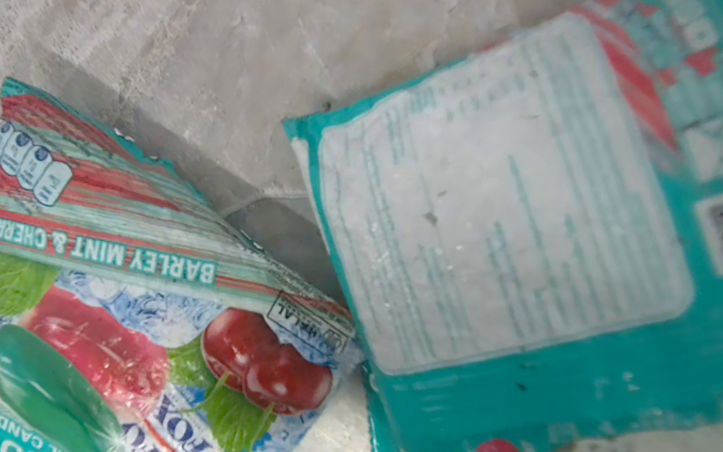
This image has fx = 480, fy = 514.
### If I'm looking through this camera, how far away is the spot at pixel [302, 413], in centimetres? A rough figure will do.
13 centimetres or so.

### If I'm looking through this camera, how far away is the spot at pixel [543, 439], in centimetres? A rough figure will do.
10 centimetres or so.

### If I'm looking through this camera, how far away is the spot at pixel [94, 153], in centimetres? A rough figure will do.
13 centimetres or so.

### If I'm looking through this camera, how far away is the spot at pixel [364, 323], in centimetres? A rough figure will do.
11 centimetres or so.

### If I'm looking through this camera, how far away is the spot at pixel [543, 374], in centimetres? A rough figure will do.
10 centimetres or so.

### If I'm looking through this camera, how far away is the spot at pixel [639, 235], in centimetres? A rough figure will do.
9 centimetres or so.

